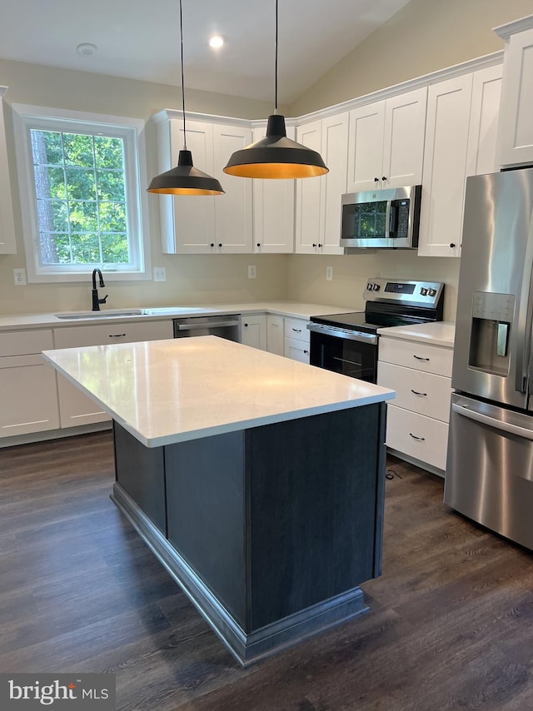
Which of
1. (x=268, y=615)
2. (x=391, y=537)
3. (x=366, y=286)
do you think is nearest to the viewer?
(x=268, y=615)

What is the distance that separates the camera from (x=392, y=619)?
79.7 inches

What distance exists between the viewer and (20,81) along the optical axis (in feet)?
12.6

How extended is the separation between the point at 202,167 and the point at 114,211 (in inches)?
32.8

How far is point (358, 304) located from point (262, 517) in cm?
295

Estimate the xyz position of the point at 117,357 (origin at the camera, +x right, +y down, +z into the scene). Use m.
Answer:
(-0.71, 0.01, 2.50)

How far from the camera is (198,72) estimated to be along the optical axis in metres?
4.31

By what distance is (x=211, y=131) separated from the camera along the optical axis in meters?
4.30

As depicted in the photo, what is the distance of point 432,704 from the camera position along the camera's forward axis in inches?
64.4

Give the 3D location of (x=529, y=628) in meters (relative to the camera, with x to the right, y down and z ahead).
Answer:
(0.98, 1.03, 1.98)

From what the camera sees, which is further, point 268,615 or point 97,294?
point 97,294

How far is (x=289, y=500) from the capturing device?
1803 millimetres

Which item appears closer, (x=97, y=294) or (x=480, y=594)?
(x=480, y=594)

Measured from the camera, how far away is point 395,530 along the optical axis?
8.71 ft

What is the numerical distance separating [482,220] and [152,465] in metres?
1.90

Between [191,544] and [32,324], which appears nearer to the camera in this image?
[191,544]

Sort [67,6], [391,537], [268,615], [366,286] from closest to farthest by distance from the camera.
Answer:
[268,615]
[391,537]
[67,6]
[366,286]

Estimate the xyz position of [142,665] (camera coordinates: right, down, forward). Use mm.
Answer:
(-419, 1050, 1787)

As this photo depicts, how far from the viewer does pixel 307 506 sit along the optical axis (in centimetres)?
185

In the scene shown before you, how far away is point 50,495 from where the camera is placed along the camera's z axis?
3.02 m

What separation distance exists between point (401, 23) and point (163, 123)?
192cm

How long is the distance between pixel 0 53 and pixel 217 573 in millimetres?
3800

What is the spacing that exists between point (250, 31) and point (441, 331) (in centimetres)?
262
